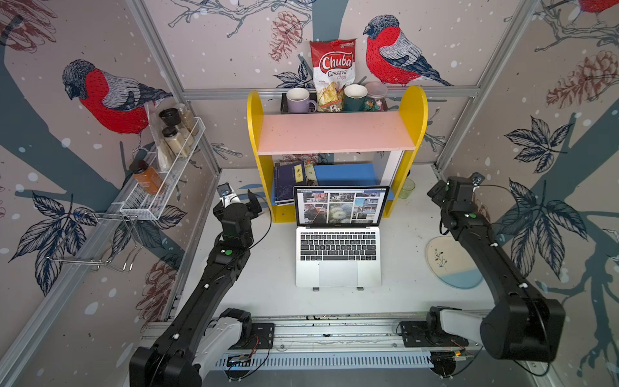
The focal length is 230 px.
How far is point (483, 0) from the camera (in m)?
0.75
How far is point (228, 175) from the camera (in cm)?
122.3
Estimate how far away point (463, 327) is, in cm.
55.6
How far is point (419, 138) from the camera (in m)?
0.70
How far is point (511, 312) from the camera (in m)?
0.40
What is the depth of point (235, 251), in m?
0.57
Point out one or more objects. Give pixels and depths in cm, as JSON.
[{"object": "orange spice jar", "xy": [145, 175], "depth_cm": 66.3}, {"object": "black tray", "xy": [284, 105], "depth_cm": 86.9}, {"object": "metal hook rail", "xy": [97, 240], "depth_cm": 56.8}, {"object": "dark green mug", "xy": [355, 94], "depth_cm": 86.3}, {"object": "red Chuba chips bag", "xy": [333, 61], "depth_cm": 79.4}, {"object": "lilac mug", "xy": [298, 101], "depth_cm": 82.4}]
